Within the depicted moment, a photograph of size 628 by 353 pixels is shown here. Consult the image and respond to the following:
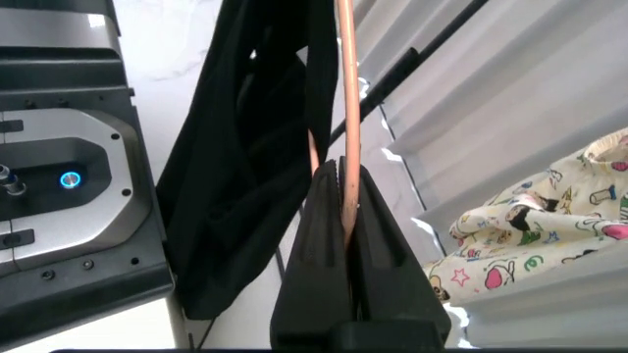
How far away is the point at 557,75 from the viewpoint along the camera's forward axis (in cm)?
100.6

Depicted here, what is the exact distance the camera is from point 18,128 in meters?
0.28

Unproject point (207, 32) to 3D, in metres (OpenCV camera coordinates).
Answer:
(-0.459, -0.640, 1.396)

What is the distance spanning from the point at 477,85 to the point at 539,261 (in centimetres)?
108.3

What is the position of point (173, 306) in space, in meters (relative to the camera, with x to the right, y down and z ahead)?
(-0.114, 0.107, 0.260)

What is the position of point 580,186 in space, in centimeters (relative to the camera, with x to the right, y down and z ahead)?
(37.8, 1.4, 43.7)

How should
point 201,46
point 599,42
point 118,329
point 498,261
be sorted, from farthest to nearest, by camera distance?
1. point 201,46
2. point 599,42
3. point 498,261
4. point 118,329

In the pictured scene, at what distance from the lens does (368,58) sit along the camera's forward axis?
5.717ft

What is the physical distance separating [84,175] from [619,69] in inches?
49.65

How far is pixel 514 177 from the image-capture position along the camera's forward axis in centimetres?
114.2

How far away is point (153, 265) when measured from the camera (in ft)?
0.95

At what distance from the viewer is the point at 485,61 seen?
120.6 centimetres

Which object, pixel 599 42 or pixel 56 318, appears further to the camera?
pixel 599 42

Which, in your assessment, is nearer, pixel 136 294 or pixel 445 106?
pixel 136 294

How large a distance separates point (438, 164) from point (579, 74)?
60.9 cm

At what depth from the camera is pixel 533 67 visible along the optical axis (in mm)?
1066

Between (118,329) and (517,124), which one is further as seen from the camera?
(517,124)

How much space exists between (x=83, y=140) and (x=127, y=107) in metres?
0.07

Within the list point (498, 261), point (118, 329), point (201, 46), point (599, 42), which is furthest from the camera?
point (201, 46)

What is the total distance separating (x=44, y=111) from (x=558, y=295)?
1373mm

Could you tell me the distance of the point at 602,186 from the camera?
396 mm

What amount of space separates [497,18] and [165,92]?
126.1cm

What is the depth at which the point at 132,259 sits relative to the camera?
287mm
